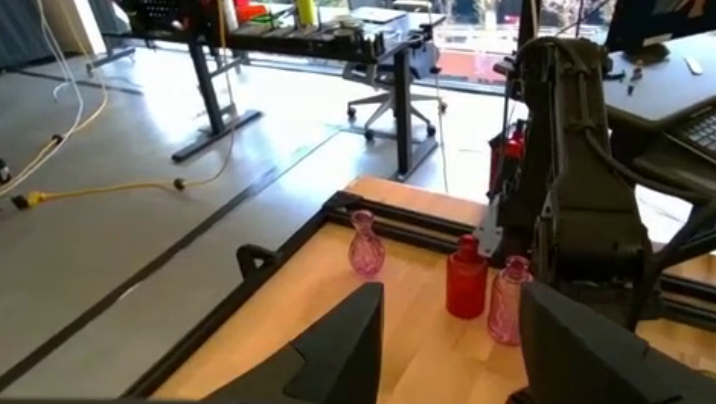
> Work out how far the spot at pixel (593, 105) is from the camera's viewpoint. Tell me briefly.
Looks like 40 centimetres.
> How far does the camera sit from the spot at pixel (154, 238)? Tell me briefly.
It's 245 centimetres away.
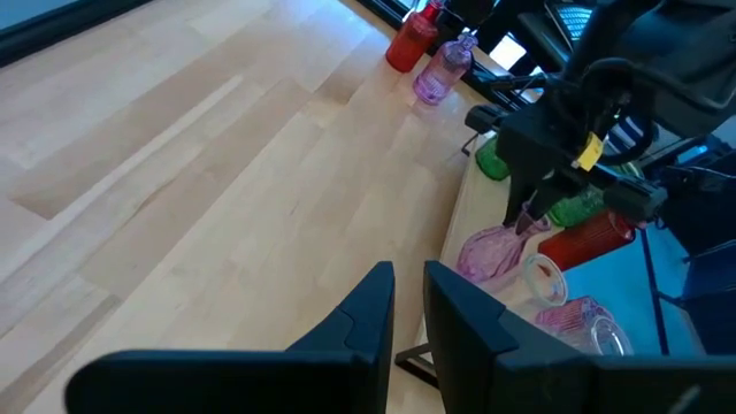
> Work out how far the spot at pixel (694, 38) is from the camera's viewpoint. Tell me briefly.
Looks like 21 centimetres.
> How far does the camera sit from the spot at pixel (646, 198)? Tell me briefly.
It's 28 centimetres away.
